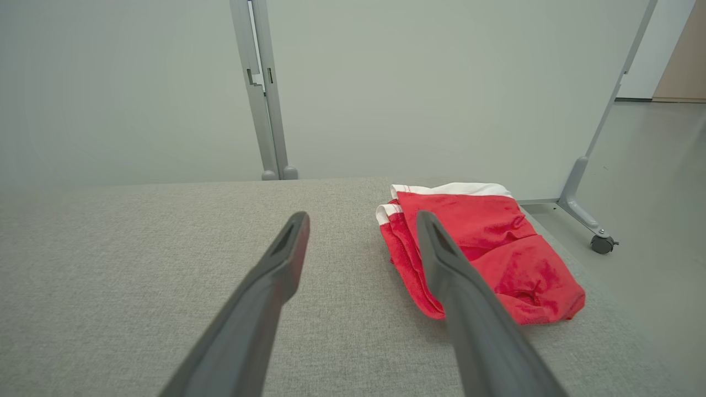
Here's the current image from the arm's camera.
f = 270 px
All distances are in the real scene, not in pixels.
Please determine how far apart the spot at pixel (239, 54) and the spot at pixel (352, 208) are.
Approx. 48.2 centimetres.

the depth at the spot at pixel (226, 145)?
Approx. 69.0 centimetres.

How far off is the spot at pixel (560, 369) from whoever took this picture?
Approx. 18.3 centimetres.

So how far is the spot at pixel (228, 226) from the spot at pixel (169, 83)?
Approx. 50.5 centimetres.

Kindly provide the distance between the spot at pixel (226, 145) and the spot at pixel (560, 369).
Approx. 73.4 centimetres.

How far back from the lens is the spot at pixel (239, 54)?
Approx. 58.8 centimetres.

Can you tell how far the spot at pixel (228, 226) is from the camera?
Approx. 30.0 centimetres.

